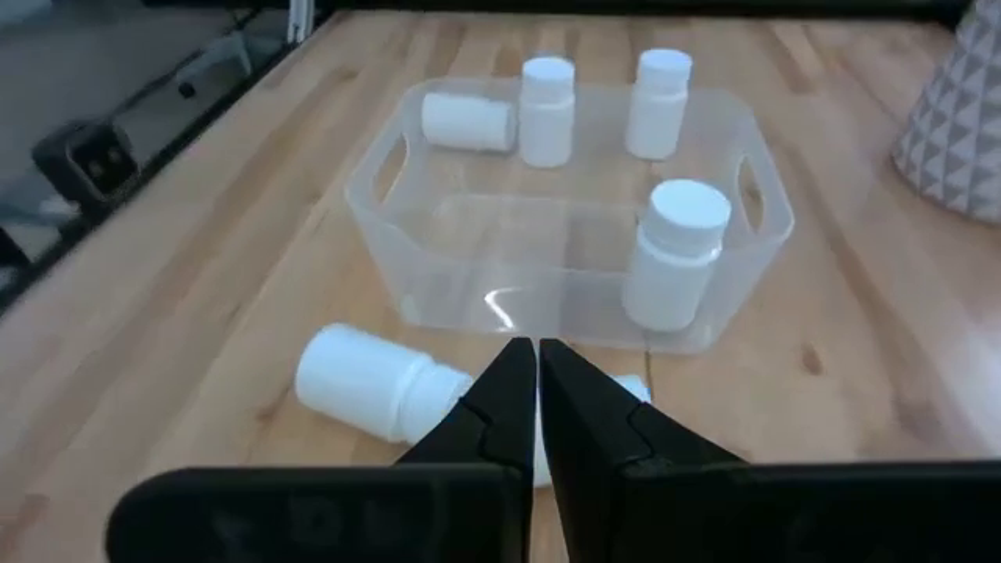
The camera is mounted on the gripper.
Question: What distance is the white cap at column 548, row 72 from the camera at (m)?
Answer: roughly 0.346 m

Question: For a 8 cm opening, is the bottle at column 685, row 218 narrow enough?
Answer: yep

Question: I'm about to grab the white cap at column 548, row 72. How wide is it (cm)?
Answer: roughly 3.4 cm

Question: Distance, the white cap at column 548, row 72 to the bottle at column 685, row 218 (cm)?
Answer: roughly 17.4 cm

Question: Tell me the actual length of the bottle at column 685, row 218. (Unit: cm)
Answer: roughly 7.5 cm

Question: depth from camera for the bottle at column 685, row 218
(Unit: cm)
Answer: roughly 22.2 cm

